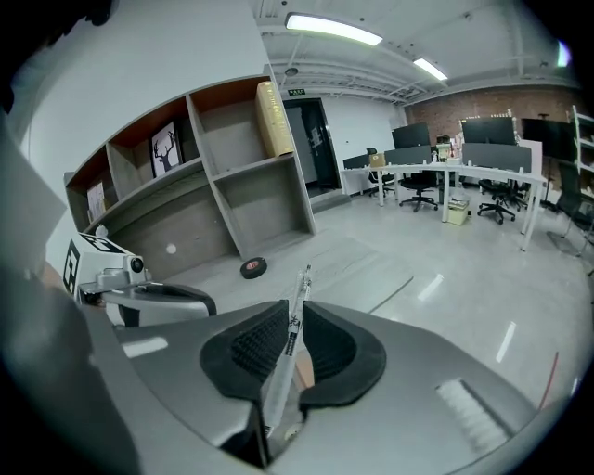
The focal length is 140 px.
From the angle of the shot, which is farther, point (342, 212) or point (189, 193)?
point (342, 212)

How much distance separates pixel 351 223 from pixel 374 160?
1.25m

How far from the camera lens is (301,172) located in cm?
41.4

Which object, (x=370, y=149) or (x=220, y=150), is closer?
(x=220, y=150)

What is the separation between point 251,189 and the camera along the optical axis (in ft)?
1.66

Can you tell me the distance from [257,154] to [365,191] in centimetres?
376.3

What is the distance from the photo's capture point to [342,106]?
2.74 metres

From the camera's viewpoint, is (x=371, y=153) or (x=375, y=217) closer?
(x=375, y=217)

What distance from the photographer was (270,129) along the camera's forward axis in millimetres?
346

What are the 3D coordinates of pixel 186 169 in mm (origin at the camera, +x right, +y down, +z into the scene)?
(-317, -178, 321)

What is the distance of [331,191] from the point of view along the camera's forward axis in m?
3.43

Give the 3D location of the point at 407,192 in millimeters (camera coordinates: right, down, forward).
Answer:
(2345, -827, 2466)

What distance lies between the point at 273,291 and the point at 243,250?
0.675ft

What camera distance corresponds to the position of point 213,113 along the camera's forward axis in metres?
0.37

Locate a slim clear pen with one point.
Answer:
[298, 306]

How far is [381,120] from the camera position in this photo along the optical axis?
2.99 meters

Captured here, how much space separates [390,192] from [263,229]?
12.186ft

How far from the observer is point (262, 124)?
0.40 metres
